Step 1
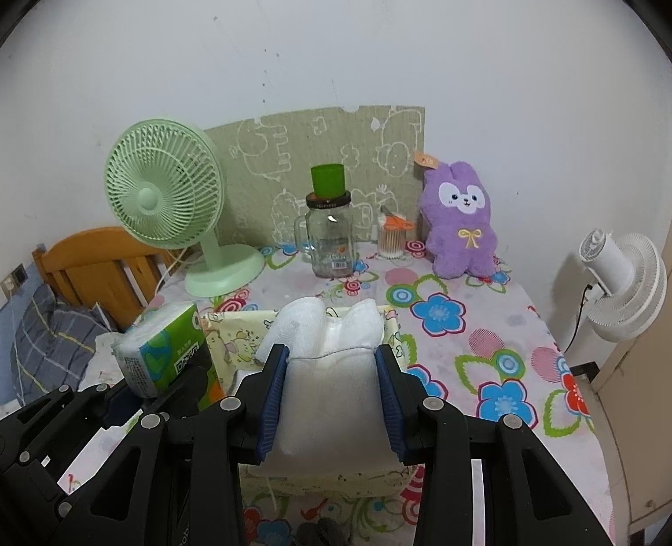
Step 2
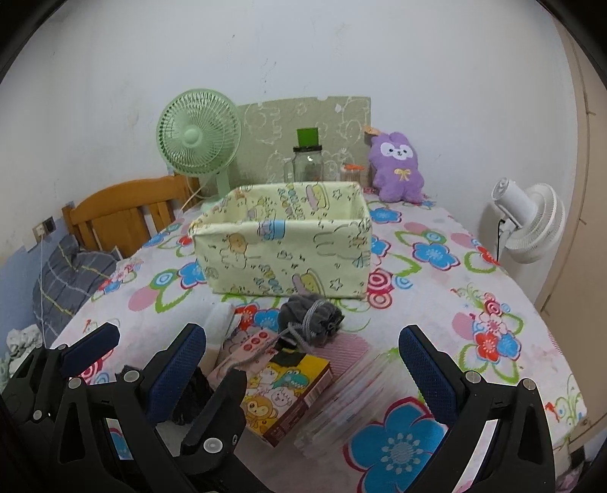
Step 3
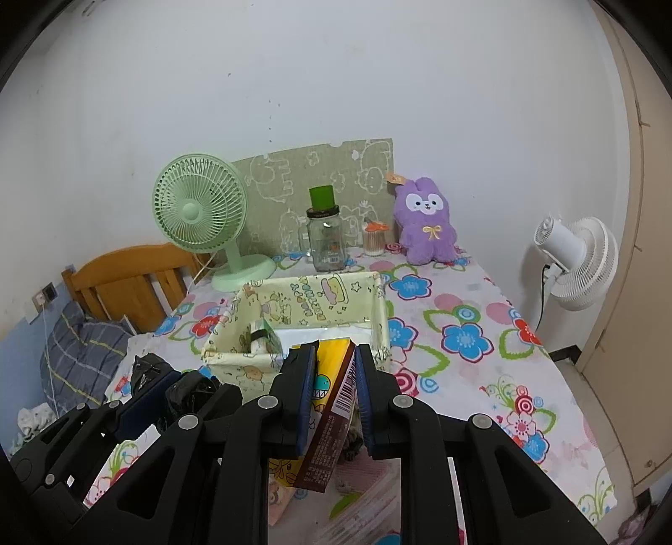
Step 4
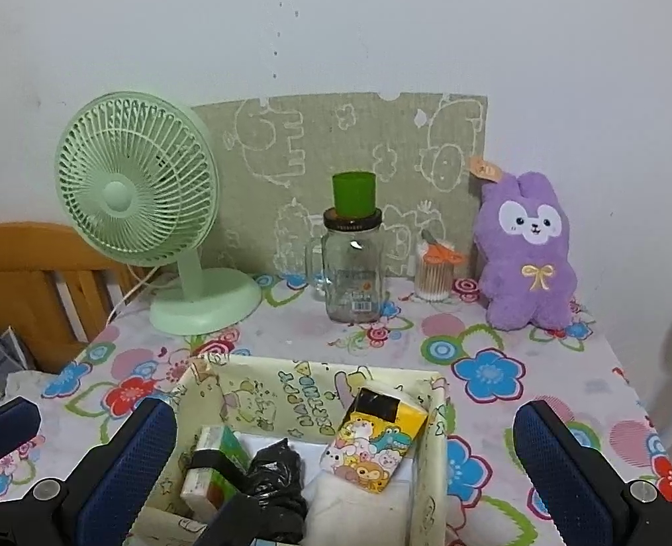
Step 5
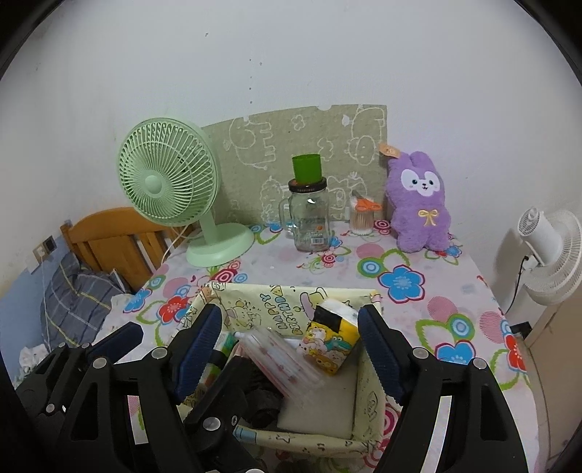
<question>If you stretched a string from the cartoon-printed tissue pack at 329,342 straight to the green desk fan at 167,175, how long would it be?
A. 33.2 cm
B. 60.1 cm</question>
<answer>A. 33.2 cm</answer>
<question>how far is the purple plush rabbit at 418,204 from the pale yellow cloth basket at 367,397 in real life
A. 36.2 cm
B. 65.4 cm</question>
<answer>A. 36.2 cm</answer>
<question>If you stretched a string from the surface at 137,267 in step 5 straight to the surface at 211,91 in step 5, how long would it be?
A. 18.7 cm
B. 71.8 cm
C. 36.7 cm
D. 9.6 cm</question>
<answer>B. 71.8 cm</answer>
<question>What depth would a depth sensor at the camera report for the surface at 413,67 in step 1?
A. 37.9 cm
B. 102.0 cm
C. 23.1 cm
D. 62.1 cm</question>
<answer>A. 37.9 cm</answer>
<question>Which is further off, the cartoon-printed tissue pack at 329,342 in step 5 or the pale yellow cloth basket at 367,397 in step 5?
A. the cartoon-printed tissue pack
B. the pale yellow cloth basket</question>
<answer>A. the cartoon-printed tissue pack</answer>
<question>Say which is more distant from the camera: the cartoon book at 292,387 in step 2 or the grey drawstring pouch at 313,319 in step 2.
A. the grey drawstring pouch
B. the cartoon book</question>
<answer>A. the grey drawstring pouch</answer>
